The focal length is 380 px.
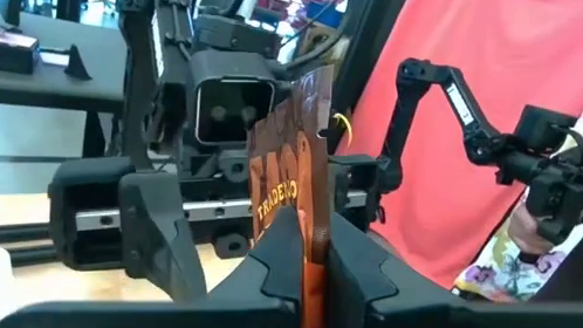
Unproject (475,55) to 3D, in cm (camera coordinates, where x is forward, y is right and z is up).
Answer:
(195.6, 92.6, 54.6)

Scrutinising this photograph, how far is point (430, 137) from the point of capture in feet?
7.303

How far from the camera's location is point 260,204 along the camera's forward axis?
129 mm

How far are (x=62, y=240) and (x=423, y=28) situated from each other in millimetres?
2329

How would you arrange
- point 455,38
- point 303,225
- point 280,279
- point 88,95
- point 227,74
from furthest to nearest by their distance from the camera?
point 455,38 → point 88,95 → point 227,74 → point 303,225 → point 280,279

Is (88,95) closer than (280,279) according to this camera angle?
No

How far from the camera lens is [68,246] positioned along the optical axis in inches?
7.37

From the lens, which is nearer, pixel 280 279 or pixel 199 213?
pixel 280 279

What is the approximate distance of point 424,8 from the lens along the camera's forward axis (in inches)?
87.64

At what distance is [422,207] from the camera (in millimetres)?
2277

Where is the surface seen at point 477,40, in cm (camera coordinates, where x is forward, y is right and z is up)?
(197.9, 94.3, 63.0)

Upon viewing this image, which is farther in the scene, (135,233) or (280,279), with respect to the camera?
(135,233)

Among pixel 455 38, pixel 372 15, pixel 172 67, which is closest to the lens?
pixel 172 67

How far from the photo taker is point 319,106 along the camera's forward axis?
86 mm

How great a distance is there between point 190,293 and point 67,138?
2.371 m

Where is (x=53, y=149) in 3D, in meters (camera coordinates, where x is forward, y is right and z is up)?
(1.999, -1.310, 0.080)

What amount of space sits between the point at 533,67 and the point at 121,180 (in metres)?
2.046

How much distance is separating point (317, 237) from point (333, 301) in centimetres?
1.4

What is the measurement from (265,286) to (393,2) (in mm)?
708

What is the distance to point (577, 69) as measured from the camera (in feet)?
5.563

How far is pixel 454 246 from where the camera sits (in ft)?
6.863

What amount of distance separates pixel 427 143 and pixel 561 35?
785mm

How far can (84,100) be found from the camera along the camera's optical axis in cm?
76.9
